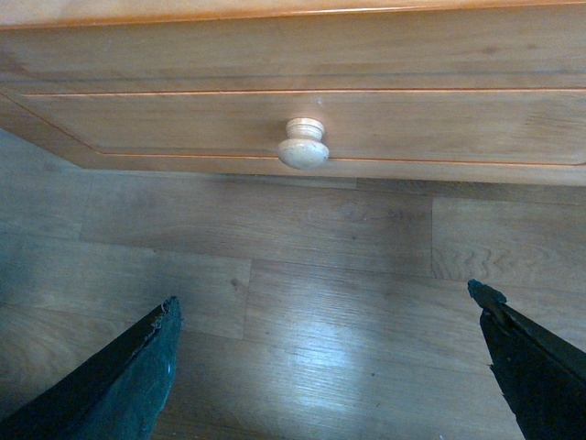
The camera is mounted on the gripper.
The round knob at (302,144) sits one hundred sixty-three millimetres from the camera.
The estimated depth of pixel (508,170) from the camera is two hundred millimetres.
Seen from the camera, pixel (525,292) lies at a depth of four hundred forty-one millimetres.
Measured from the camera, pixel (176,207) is five hundred forty-nine millimetres away.
